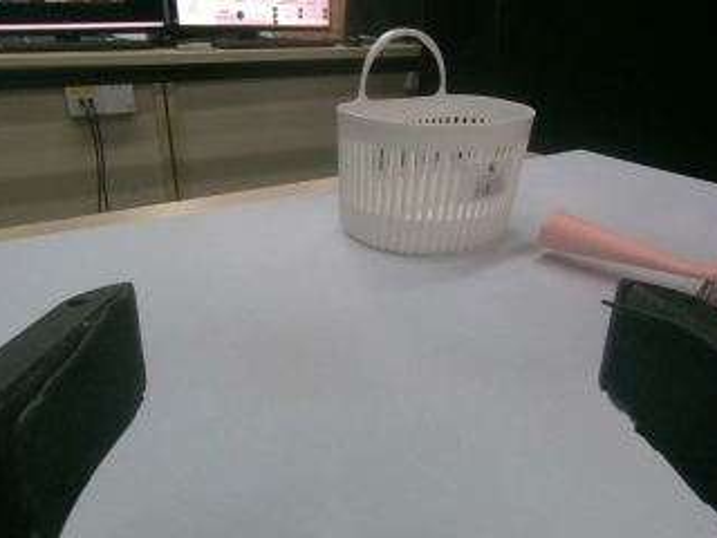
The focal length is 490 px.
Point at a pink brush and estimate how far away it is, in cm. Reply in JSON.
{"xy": [666, 261], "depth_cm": 31.4}
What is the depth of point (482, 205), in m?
0.361
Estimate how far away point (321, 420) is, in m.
0.223
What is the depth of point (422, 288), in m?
0.330
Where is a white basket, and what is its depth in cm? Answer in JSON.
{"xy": [433, 171], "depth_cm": 33.6}
